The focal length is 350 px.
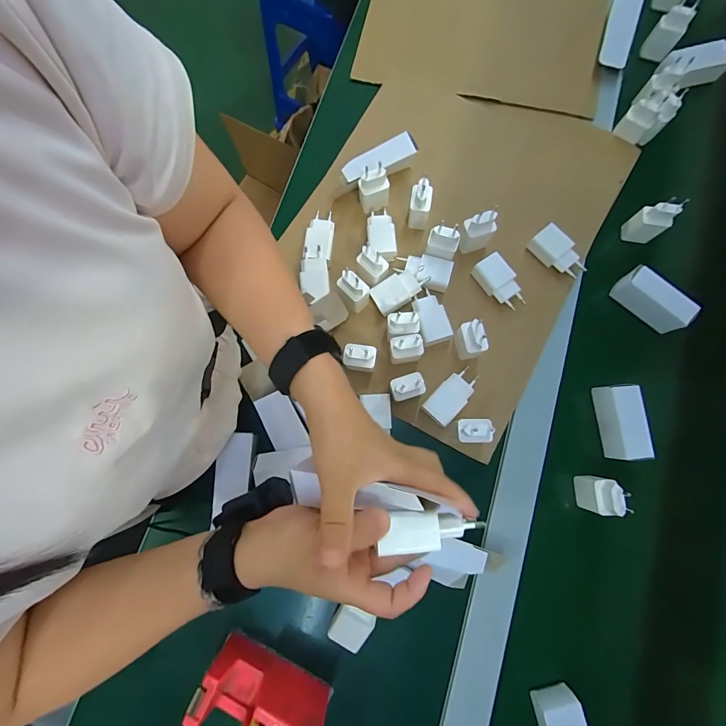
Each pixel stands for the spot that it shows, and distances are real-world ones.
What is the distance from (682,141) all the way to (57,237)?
1.95 meters

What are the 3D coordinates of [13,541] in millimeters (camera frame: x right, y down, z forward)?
(-155, 79, 154)

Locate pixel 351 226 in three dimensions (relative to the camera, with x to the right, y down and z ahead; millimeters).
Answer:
(-16, -198, 506)

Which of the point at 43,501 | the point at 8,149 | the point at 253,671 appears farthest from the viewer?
the point at 253,671

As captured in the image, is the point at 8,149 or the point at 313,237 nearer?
the point at 8,149

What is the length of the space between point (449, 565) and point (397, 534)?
0.20m

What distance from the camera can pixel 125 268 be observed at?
0.562 feet

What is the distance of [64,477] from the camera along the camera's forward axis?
0.567 feet

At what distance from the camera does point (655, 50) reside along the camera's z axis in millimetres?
572

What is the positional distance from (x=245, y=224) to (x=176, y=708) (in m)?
0.54

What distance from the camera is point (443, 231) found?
44.4 centimetres

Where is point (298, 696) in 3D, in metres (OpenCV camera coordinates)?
(-0.068, 0.354, 0.370)

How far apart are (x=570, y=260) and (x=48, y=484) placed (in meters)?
0.57

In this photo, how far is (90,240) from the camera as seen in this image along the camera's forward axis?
15.4 centimetres

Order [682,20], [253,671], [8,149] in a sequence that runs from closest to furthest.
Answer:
[8,149] → [253,671] → [682,20]

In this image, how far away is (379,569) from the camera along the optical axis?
25.7 cm

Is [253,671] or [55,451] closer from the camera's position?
[55,451]

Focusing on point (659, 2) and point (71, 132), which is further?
point (659, 2)

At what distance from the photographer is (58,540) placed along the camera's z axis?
17.1 centimetres

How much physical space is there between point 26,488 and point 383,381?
1.203 ft

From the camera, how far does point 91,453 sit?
18.5cm

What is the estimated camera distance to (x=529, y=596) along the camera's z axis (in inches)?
27.46

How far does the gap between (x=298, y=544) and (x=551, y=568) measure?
696mm
